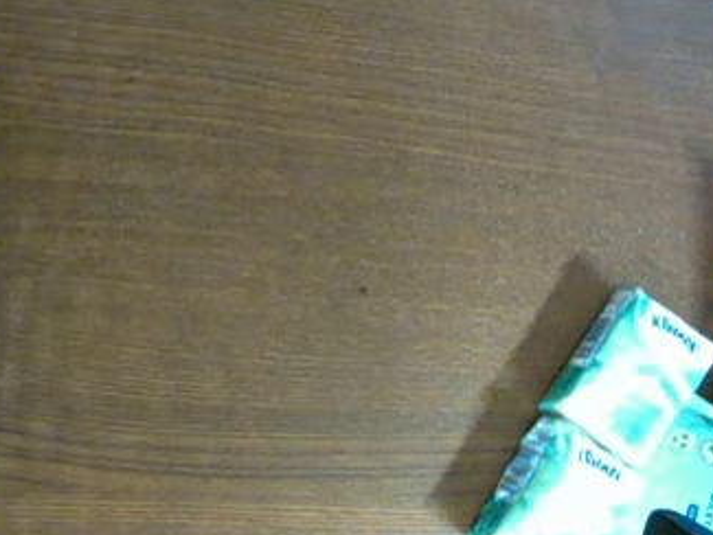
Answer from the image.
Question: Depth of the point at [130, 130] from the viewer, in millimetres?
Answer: 337

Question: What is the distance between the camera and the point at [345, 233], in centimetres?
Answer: 36.2

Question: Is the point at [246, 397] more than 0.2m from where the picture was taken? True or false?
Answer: True

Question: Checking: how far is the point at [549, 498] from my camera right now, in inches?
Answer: 13.8

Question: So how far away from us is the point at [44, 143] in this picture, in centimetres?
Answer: 32.6

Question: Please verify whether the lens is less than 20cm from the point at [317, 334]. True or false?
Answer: False

